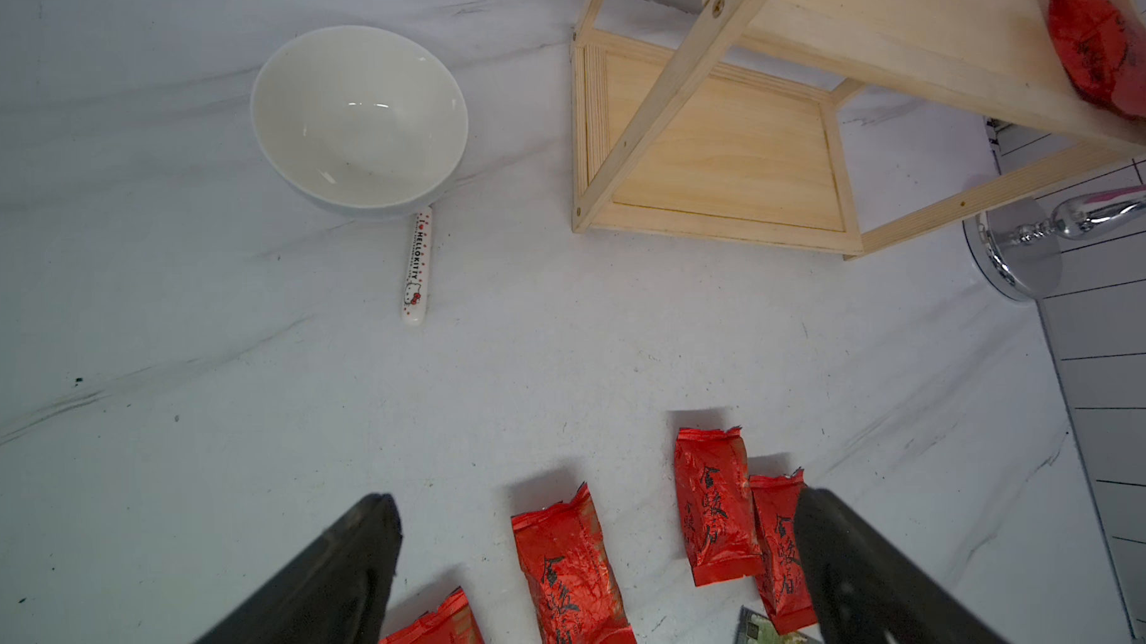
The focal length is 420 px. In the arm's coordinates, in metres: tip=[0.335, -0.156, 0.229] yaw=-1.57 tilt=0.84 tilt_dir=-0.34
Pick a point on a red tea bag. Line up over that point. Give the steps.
Red tea bag: pixel (557, 535)
Spot straight below the gripper: (474, 446)
Offset right in the image ≈ 0.052 m
Offset up in the image ≈ -0.049 m
Image right, in the arm's axes = (cos(yaw), sin(yaw)) = (cos(-1.57), sin(-1.57)) = (0.001, -1.000)
Image up, in the arm's axes = (-sin(yaw), cos(yaw)) = (1.000, 0.001)
Move = offset right * image right + offset up * image up = 0.052 * (0.001, -1.000) + (-0.049) * (1.000, 0.001) = (-0.049, -0.052) m
New position = tip + move = (0.335, -0.156) + (-0.049, -0.052) = (0.286, -0.208) m
Distance to move = sqrt((-0.049)^2 + (-0.052)^2) = 0.071 m
Lined up to begin with (within 0.02 m)? 0.071 >= 0.02, so no
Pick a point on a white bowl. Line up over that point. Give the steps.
White bowl: pixel (356, 103)
Spot straight below the gripper: (474, 446)
Offset right in the image ≈ -0.100 m
Offset up in the image ≈ 0.215 m
Image right, in the arm's axes = (cos(yaw), sin(yaw)) = (cos(-1.57), sin(-1.57)) = (0.001, -1.000)
Image up, in the arm's axes = (-sin(yaw), cos(yaw)) = (1.000, 0.001)
Move = offset right * image right + offset up * image up = -0.100 * (0.001, -1.000) + 0.215 * (1.000, 0.001) = (0.215, 0.100) m
New position = tip + move = (0.335, -0.156) + (0.215, 0.100) = (0.550, -0.056) m
Distance to move = sqrt(0.215^2 + 0.100^2) = 0.237 m
Lined up to begin with (within 0.02 m)? 0.237 >= 0.02, so no
